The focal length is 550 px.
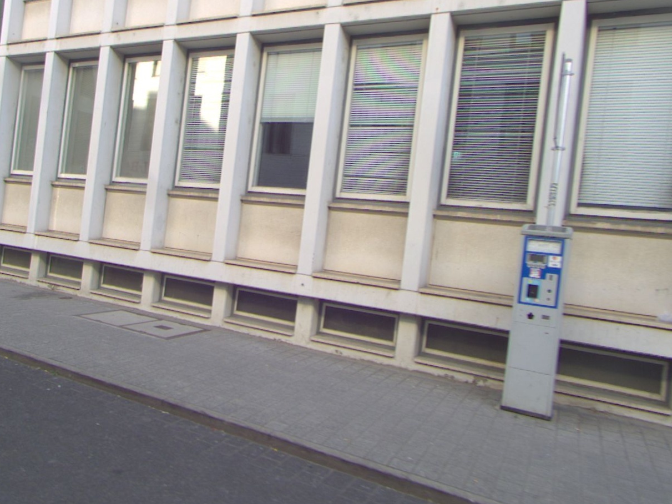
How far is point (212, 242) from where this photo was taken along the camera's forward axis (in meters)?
7.61

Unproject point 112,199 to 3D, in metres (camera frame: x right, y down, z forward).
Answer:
(-3.58, -0.81, 8.38)

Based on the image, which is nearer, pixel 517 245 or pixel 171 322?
pixel 517 245

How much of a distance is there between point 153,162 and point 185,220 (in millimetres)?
936

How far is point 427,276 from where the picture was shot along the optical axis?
6426 mm

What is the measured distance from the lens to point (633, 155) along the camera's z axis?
5879 millimetres

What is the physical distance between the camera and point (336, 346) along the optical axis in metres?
6.71

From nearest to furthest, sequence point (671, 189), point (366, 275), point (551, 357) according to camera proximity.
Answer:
point (551, 357), point (671, 189), point (366, 275)

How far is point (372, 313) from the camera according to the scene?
6754mm

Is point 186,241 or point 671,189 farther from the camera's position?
point 186,241

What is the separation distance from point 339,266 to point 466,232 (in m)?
1.54

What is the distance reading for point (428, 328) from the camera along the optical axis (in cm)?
649

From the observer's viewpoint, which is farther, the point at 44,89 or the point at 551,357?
the point at 44,89

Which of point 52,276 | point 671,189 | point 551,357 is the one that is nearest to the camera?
point 551,357

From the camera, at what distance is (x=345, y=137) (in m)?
6.96

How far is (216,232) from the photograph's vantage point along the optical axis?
7.29 meters

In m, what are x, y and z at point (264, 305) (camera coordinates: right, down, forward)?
(-0.97, 0.69, 7.30)

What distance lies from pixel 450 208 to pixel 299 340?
2.38 meters

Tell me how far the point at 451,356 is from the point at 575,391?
48.1 inches

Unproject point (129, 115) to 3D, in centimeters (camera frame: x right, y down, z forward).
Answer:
(-335, -213, 853)

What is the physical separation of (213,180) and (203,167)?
1.89 ft

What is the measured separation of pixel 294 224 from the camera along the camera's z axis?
7107mm

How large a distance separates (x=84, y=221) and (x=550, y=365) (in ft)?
22.2
